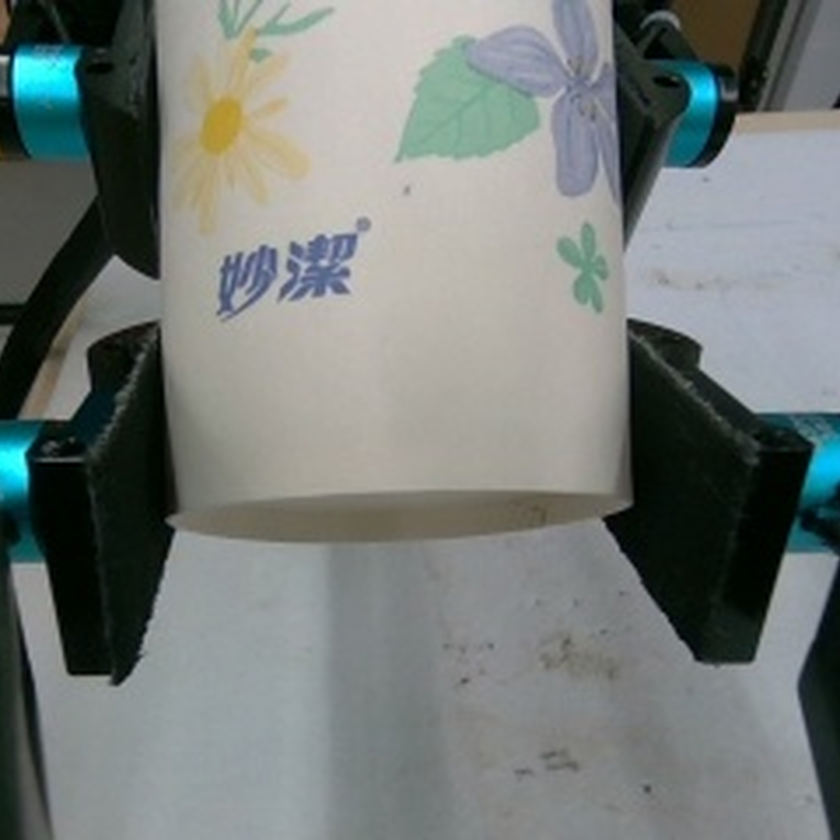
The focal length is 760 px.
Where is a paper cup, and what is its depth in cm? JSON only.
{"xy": [393, 239], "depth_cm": 8.0}
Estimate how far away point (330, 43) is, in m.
0.081
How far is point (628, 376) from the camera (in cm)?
9.9
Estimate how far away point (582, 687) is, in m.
0.205
